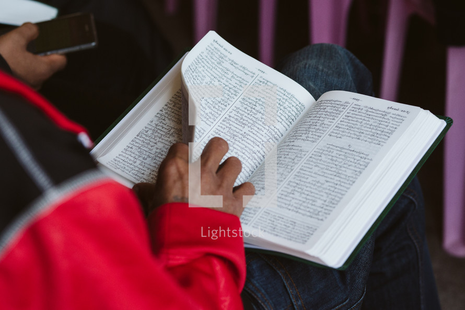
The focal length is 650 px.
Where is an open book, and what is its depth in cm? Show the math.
Pixel: (279, 149)
Edge pixels: (130, 107), (405, 183)
Size in the image = sqrt((405 - 130)**2 + (183 - 107)**2) = 285 px
Actual size ~ 28.0 cm
Depth = focal length * actual size / size in the image = 650 * 28.0 / 285 = 63.9 cm
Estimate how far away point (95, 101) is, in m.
0.88
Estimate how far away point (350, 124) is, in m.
0.64
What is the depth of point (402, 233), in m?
0.77
